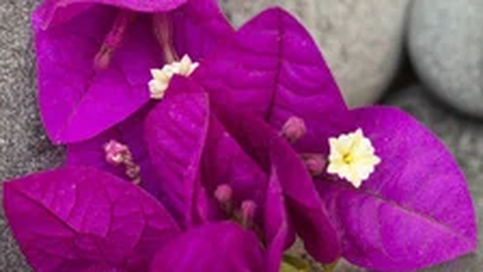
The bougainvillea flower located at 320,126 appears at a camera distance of 505 mm.
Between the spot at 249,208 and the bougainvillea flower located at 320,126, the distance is 35 mm.
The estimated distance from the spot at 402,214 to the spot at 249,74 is 48 mm.
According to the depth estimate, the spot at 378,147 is 507 mm from the camera.
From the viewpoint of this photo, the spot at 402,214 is 500 mm away.
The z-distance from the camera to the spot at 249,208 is 483 mm.
